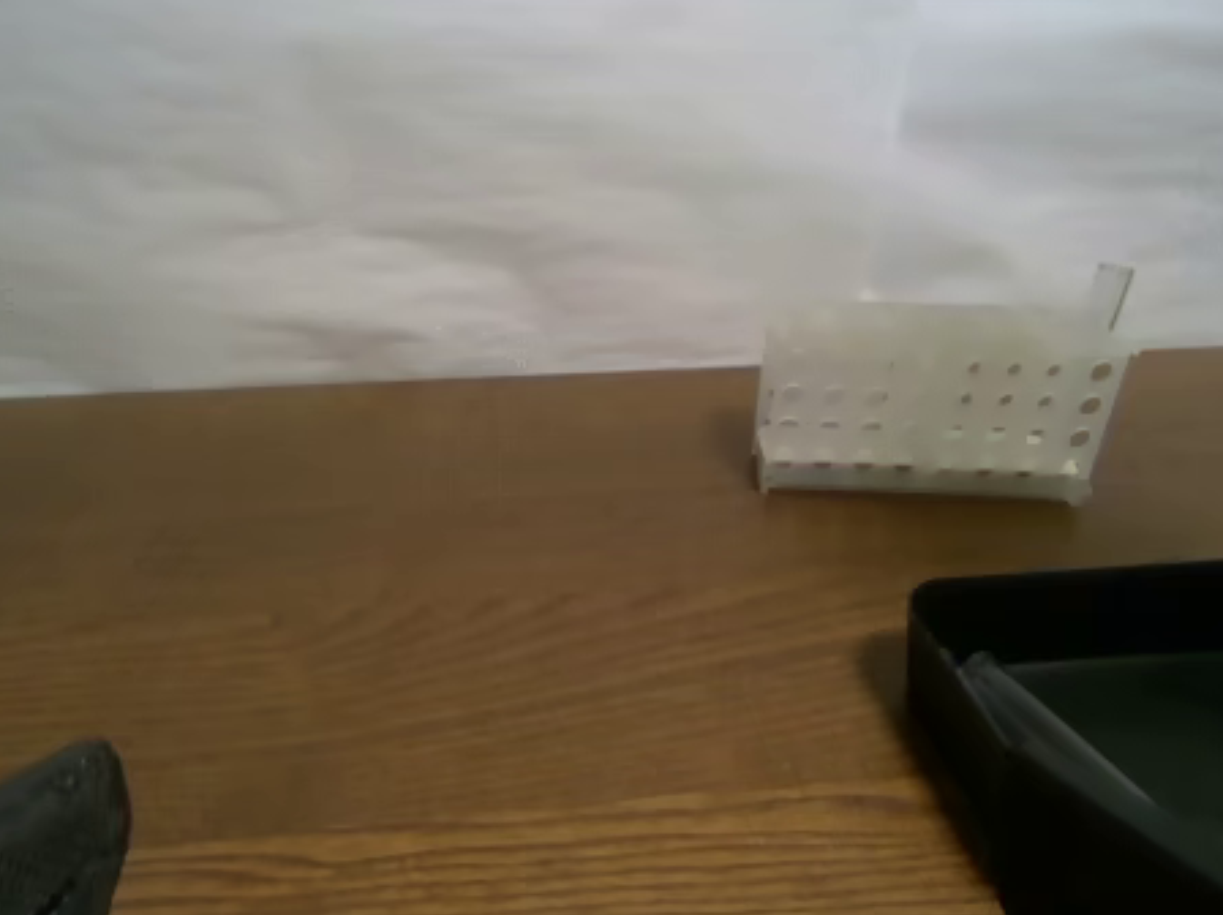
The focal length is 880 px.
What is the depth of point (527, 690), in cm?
35.8
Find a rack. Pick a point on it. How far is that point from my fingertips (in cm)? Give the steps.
Where the fingertips would meet: at (554, 795), depth ≈ 9.7 cm
Rack: at (938, 401), depth ≈ 47.7 cm
Ahead = object depth - fingertip depth = 47.7 - 9.7 = 38.0 cm
Right of the fingertips ≈ 20.9 cm
Down from the fingertips ≈ -7.3 cm
Distance = sqrt(ahead^2 + right^2 + down^2) = sqrt(38.0^2 + 20.9^2 + (-7.3)^2) = 44.0 cm
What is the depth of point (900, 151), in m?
0.587
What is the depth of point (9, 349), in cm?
60.0
